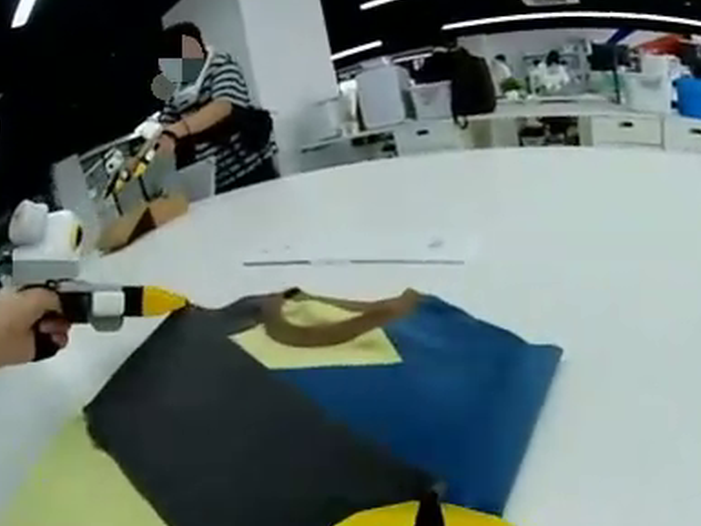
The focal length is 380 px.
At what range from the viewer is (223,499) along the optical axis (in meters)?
0.149

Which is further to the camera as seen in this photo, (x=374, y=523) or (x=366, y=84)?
(x=366, y=84)

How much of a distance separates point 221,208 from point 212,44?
2.514 m

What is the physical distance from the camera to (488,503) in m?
0.117

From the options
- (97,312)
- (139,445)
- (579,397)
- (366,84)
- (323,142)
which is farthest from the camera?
(323,142)

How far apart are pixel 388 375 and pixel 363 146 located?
10.092ft

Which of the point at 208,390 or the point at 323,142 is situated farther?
the point at 323,142

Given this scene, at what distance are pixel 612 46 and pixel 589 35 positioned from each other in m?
0.494

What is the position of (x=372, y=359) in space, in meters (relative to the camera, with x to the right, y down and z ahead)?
(0.012, 0.056, 0.220)

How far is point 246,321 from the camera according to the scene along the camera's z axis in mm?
315

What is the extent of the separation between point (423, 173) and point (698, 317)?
585 millimetres

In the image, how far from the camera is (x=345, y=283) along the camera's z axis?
35.1cm

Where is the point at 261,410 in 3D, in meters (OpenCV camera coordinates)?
(-0.052, 0.079, 0.199)

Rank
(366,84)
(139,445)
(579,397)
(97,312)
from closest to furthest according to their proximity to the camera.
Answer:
(579,397)
(139,445)
(97,312)
(366,84)

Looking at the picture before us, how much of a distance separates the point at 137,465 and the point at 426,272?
268 mm

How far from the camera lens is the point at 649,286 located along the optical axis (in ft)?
0.709

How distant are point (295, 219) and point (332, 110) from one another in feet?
7.312

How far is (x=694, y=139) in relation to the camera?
1.350 metres

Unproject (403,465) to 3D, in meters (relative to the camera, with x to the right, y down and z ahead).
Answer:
(0.020, 0.083, 0.143)

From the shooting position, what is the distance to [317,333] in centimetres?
26.5

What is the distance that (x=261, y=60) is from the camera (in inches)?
104.83

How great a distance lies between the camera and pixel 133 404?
23.3cm

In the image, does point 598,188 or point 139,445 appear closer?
point 139,445
